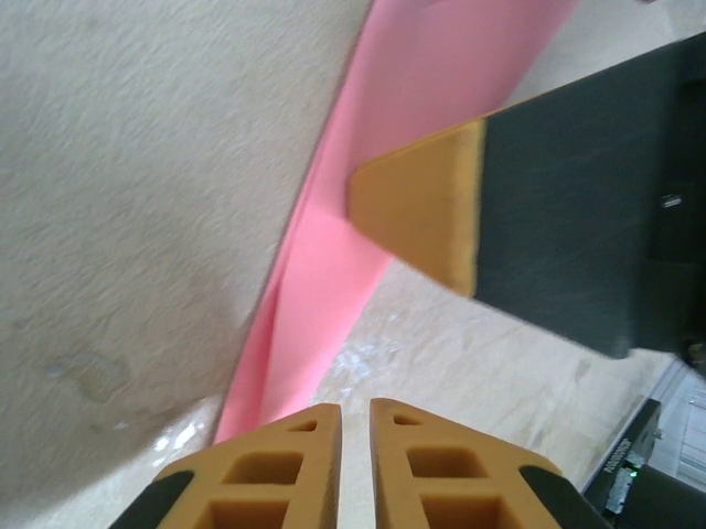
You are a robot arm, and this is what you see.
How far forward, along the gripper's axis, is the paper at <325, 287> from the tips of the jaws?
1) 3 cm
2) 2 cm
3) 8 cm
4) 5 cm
1) 3 cm
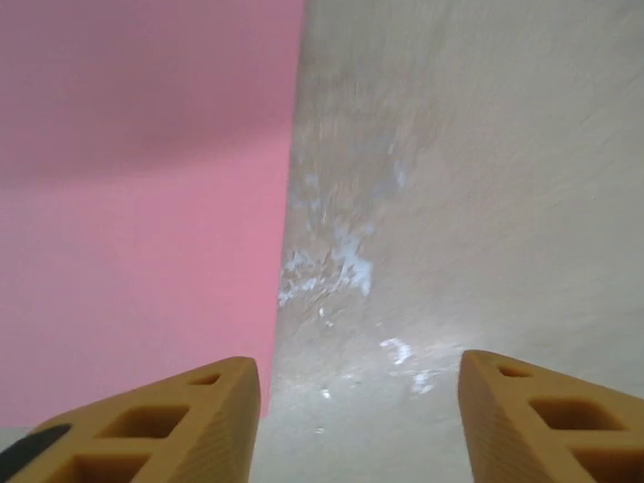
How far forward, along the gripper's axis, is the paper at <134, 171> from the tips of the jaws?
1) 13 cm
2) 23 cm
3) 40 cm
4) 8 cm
4) 8 cm
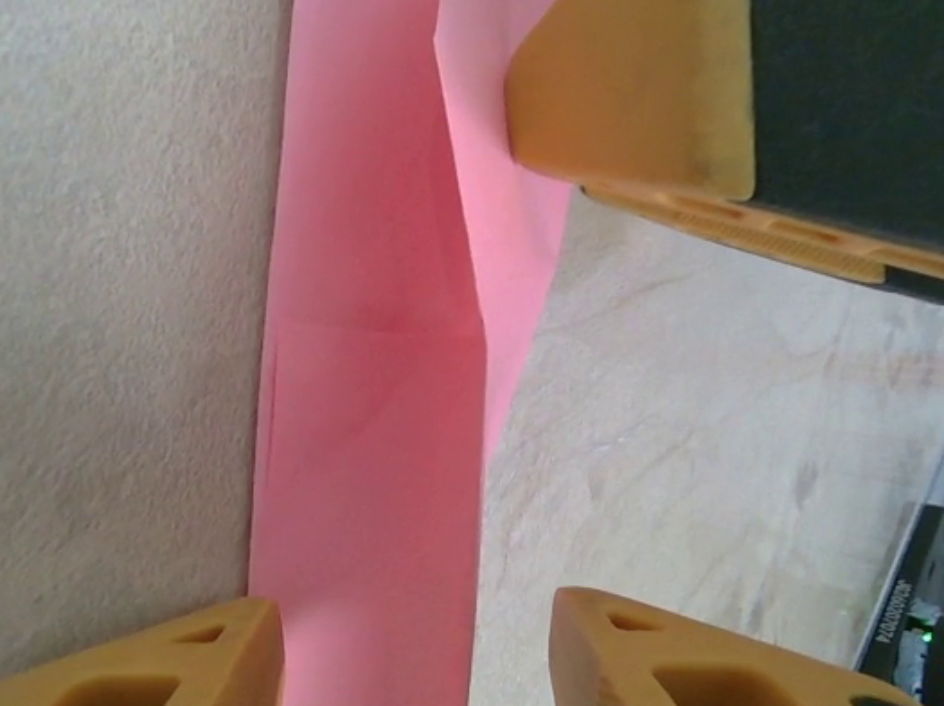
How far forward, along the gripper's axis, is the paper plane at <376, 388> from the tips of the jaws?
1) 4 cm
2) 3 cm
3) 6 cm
2) 3 cm
